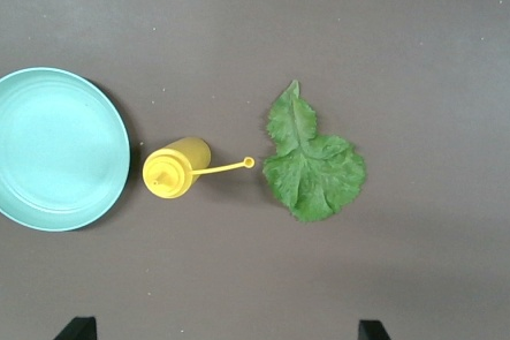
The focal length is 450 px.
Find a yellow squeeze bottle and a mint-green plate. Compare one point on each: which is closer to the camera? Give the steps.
Yellow squeeze bottle: at (177, 165), depth ≈ 40.5 cm
Mint-green plate: at (46, 136), depth ≈ 54.8 cm
Comparison: 40.5 < 54.8
Closer to the camera: yellow squeeze bottle
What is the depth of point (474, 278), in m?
0.572
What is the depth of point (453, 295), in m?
0.576
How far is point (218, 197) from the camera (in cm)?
56.3
